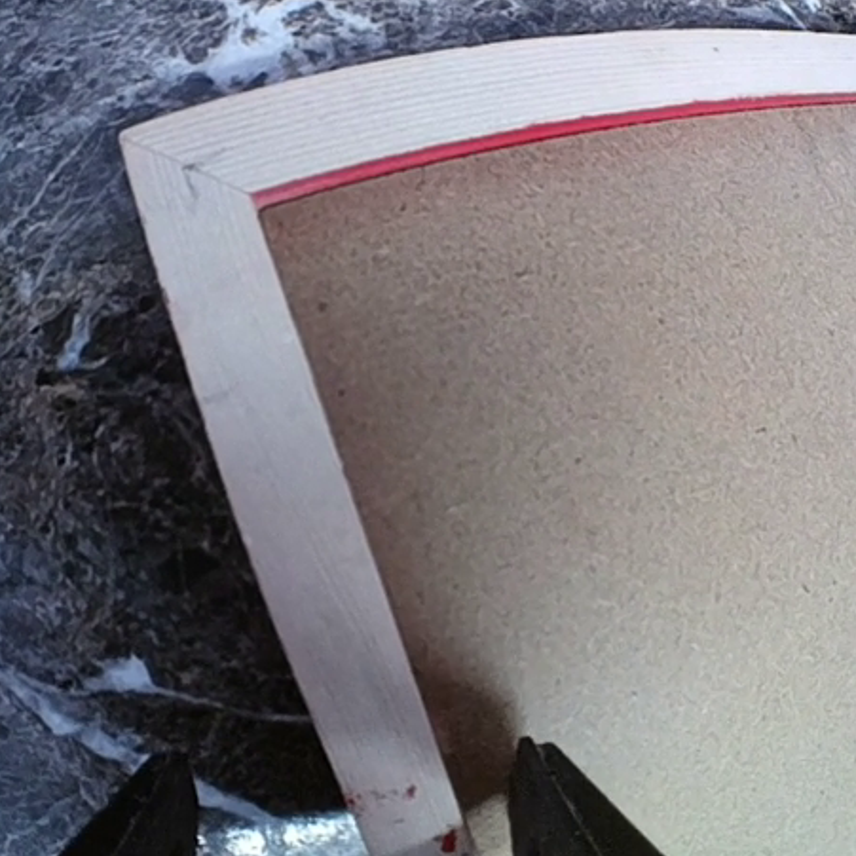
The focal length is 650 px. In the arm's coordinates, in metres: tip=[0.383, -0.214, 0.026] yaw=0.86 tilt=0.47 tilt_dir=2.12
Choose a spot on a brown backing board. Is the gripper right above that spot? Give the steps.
Brown backing board: pixel (634, 369)
Going straight down, the gripper lands at: (353, 782)
Gap right in the picture ≈ 0.049 m
Gap up in the picture ≈ 0.064 m
Picture right, in the arm's axes = (cos(yaw), sin(yaw)) = (cos(0.86), sin(0.86)) = (0.652, 0.758)
Picture up, in the arm's axes = (-sin(yaw), cos(yaw)) = (-0.758, 0.652)
Move = gap right * picture right + gap up * picture up = 0.049 * (0.652, 0.758) + 0.064 * (-0.758, 0.652) = (-0.017, 0.079) m
Target = tip + move = (0.383, -0.214) + (-0.017, 0.079) = (0.366, -0.135) m
Length of the move = sqrt((-0.017)^2 + 0.079^2) = 0.081 m
Lined up (within 0.02 m)? 0.081 >= 0.02, so no
